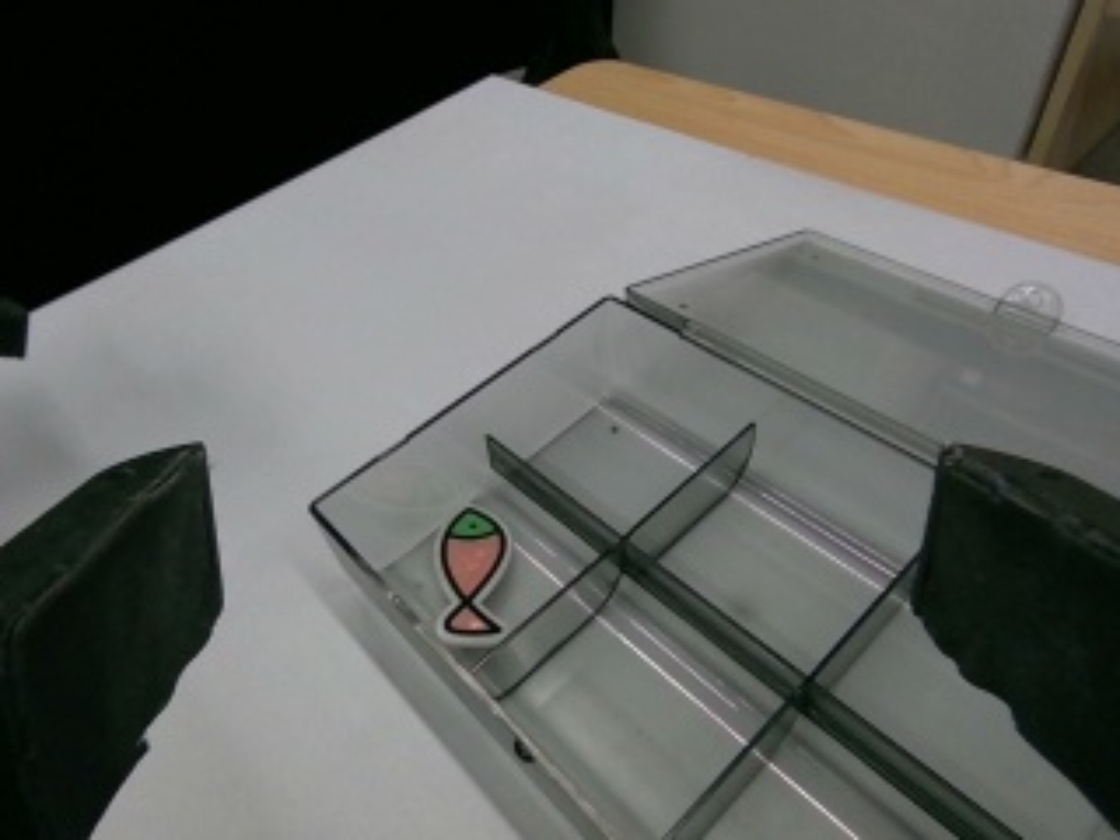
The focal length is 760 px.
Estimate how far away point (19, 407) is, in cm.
33.9
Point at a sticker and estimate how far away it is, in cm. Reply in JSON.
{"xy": [474, 544], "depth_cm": 23.9}
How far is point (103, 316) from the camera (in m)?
0.381
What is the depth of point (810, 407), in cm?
21.7
